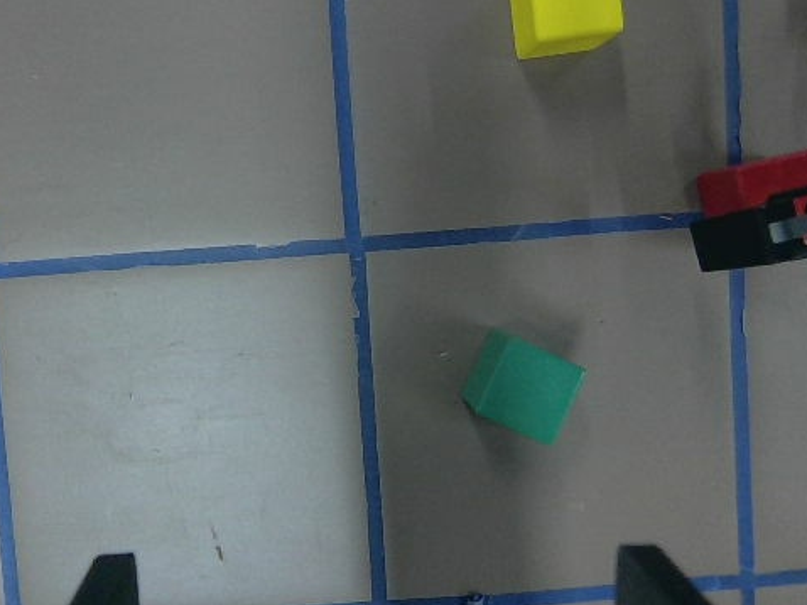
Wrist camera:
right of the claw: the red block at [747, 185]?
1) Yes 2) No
1
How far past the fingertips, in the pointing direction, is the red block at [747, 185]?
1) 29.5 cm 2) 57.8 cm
1
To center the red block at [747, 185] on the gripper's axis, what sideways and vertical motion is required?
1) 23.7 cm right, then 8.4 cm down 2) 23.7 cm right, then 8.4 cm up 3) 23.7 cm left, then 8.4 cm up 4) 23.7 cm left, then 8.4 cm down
2
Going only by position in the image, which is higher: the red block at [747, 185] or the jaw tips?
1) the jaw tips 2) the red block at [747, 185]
2
